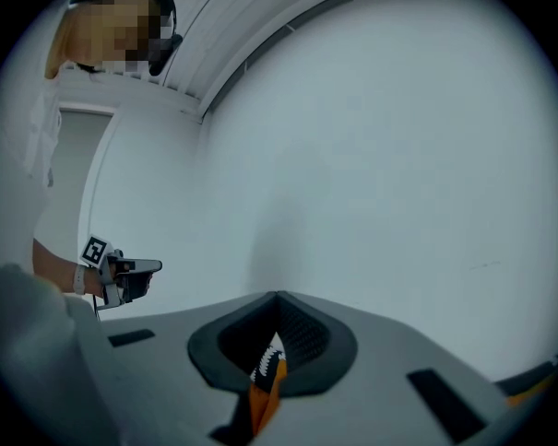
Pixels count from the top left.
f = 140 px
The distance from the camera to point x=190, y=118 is 1307 mm.
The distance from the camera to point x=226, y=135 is 973 mm.
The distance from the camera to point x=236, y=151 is 830 mm.
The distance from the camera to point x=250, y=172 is 701 mm.
